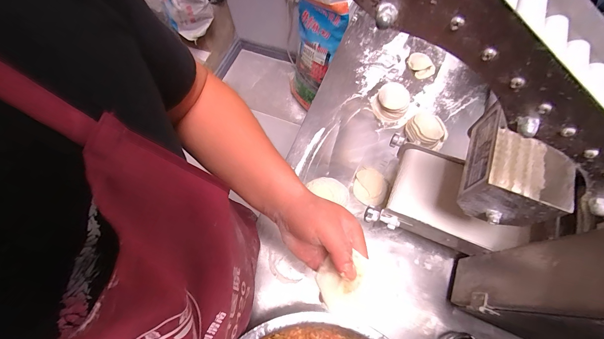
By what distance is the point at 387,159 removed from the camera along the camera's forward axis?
0.63m

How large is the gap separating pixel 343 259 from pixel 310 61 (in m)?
1.22

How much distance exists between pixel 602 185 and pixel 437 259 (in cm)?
33.1

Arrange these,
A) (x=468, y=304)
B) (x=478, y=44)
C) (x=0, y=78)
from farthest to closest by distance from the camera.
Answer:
(x=468, y=304), (x=478, y=44), (x=0, y=78)

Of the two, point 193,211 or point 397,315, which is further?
point 397,315

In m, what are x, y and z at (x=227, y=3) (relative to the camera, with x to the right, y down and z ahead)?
(-0.422, -0.941, 1.577)

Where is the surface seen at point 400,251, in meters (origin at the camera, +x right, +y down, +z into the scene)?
(0.195, 0.164, 0.552)

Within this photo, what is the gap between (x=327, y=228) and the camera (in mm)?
268

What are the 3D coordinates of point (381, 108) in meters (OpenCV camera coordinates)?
(0.188, -0.144, 0.659)

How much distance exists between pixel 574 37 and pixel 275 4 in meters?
1.54

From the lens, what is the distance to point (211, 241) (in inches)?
10.17

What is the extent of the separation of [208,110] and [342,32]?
96.1 centimetres

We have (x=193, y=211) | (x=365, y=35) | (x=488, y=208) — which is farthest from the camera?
(x=365, y=35)

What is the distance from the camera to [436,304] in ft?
1.68

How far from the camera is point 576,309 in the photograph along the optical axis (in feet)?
0.87

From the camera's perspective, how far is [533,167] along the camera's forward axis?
346 millimetres

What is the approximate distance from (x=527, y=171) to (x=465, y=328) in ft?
1.07

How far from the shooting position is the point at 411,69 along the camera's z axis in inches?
28.58

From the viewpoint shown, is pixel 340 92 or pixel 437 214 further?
pixel 340 92

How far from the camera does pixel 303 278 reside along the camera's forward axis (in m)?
0.53

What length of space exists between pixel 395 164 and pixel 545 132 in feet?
1.29

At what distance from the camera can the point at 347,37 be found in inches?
30.93

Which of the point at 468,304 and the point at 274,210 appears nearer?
the point at 274,210
